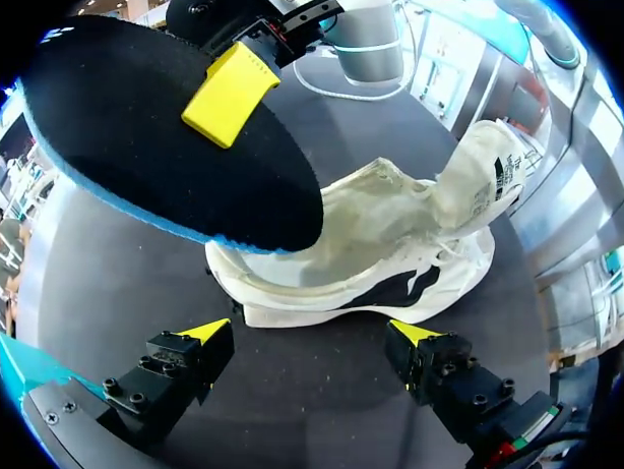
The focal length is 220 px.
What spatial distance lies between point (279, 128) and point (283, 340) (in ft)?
0.557

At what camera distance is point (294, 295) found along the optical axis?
4.80 inches

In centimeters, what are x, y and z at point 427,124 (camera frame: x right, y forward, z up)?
(26.7, 40.1, 25.7)

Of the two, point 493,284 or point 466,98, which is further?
point 466,98

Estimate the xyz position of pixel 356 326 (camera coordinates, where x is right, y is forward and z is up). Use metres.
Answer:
(0.042, 0.187, -0.086)

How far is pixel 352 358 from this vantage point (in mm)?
171

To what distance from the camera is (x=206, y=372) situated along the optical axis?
0.218 ft

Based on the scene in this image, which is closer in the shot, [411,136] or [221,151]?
[221,151]

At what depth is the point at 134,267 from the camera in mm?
203

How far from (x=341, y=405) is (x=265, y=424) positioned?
72 millimetres

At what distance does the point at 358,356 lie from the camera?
0.565ft

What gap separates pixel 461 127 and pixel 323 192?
85.94 inches

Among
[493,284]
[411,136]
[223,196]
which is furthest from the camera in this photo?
[411,136]

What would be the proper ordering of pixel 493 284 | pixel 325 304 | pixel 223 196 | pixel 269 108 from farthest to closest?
1. pixel 269 108
2. pixel 493 284
3. pixel 325 304
4. pixel 223 196

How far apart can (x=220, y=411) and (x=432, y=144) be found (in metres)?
0.521

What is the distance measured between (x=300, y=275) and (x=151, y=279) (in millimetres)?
179

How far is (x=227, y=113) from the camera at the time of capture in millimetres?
63

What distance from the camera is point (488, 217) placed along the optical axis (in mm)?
82

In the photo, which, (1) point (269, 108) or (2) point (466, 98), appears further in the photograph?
(2) point (466, 98)

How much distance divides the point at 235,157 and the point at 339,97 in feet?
1.574

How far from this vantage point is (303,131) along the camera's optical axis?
0.341m

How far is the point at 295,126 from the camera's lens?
1.148ft

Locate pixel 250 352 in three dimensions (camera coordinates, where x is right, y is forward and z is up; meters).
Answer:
(-0.056, 0.170, -0.108)
